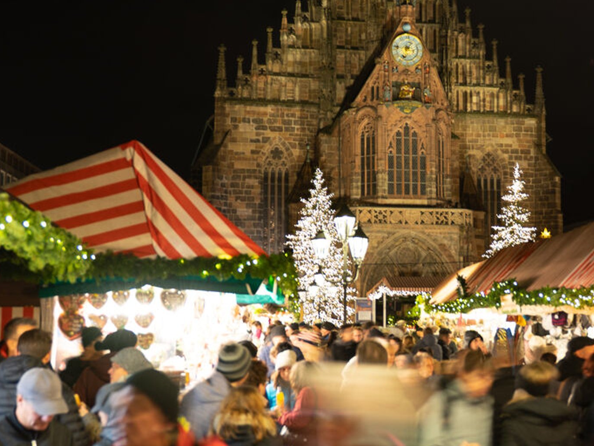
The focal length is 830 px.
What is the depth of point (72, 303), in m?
8.488
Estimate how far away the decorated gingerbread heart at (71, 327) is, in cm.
843.0
